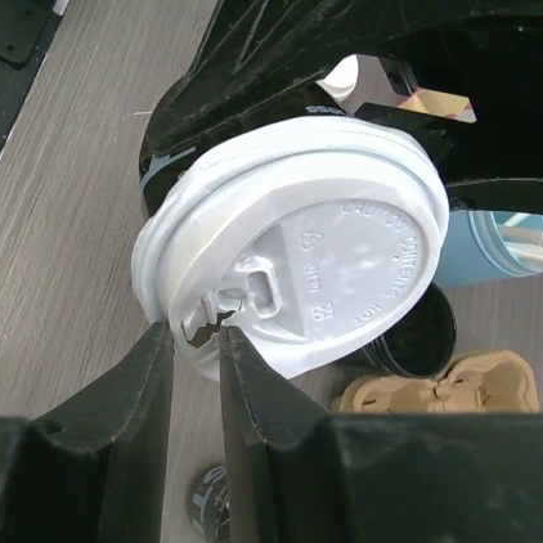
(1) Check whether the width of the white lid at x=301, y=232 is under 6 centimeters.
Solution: no
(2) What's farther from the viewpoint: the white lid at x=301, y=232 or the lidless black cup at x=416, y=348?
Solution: lidless black cup
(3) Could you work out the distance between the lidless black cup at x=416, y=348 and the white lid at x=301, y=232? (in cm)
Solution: 39.6
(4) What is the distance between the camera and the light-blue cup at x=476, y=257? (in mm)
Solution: 444
